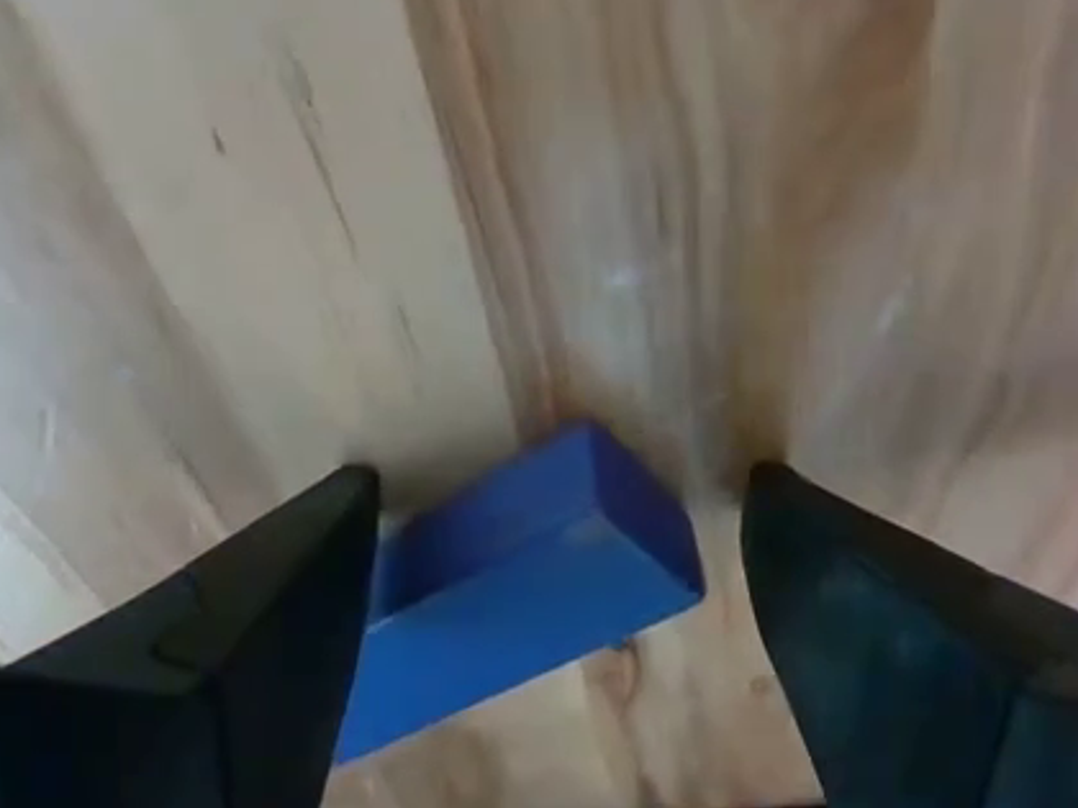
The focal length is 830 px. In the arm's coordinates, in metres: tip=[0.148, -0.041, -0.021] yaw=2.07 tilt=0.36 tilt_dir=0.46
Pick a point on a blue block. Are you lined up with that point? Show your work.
Blue block: pixel (522, 586)
Going straight down, the gripper lands at: (564, 508)
Offset right in the image ≈ -0.006 m
Offset up in the image ≈ 0.004 m
Image right, in the arm's axes = (cos(yaw), sin(yaw)) = (cos(2.07), sin(2.07)) = (-0.479, 0.878)
Image up, in the arm's axes = (-sin(yaw), cos(yaw)) = (-0.878, -0.479)
Move = offset right × image right + offset up × image up = -0.006 × (-0.479, 0.878) + 0.004 × (-0.878, -0.479) = (-0.001, -0.007) m
Target = tip + move = (0.148, -0.041) + (-0.001, -0.007) = (0.147, -0.048) m
Length of the move = √((-0.001)² + (-0.007)²) = 0.007 m
Lined up (within 0.02 m)? 0.007 < 0.02, so yes
